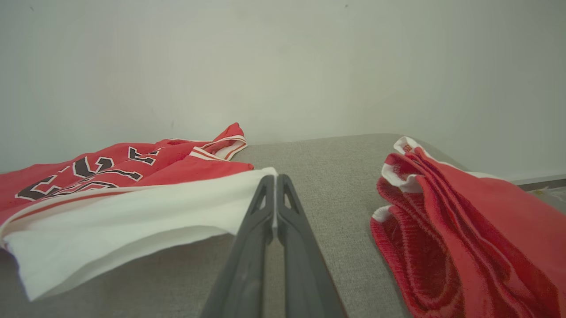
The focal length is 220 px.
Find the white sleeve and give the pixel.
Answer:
[146, 208]

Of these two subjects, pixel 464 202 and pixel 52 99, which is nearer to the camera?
pixel 464 202

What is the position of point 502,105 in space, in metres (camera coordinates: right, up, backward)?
(0.539, 0.170, -0.507)

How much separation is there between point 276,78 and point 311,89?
0.081 metres

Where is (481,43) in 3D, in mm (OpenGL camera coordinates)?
(422, 280, -437)

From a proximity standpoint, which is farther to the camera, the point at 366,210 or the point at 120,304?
the point at 366,210

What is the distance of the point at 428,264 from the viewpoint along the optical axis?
0.139 m

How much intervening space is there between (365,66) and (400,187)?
0.392m

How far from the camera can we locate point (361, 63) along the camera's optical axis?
452mm

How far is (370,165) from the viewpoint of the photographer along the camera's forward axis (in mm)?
292

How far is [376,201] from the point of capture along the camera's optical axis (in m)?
0.222

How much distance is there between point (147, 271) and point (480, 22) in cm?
68.8

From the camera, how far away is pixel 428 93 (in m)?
0.489

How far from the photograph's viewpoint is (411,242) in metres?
0.147

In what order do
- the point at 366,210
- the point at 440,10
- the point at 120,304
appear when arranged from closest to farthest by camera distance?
the point at 120,304 → the point at 366,210 → the point at 440,10

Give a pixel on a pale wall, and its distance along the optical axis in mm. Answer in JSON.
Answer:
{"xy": [283, 66], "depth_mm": 447}

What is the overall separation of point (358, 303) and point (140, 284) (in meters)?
0.155

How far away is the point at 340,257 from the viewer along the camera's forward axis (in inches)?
6.46

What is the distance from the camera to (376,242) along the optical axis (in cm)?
17.1
